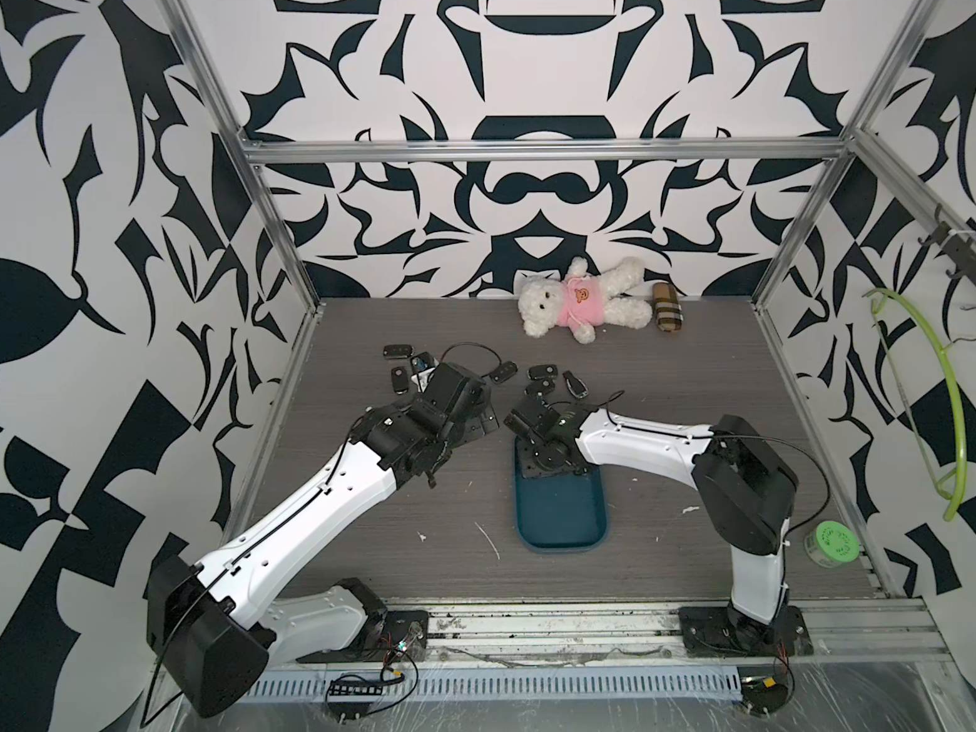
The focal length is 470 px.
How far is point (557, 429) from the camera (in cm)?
67.4
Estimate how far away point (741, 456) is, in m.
0.55
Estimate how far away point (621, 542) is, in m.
0.85
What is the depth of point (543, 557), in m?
0.84
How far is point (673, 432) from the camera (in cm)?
56.1
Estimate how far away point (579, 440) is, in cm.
63.6
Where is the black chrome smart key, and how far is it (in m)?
(575, 384), 1.051 m
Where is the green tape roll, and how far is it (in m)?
(830, 544), 0.805 m
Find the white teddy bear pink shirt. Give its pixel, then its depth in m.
(583, 301), 1.114 m
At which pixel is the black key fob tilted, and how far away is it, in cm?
(502, 372), 106.3 cm
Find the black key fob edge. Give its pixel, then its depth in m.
(535, 373), 1.059 m
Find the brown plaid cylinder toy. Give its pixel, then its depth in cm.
(669, 313), 115.0 cm
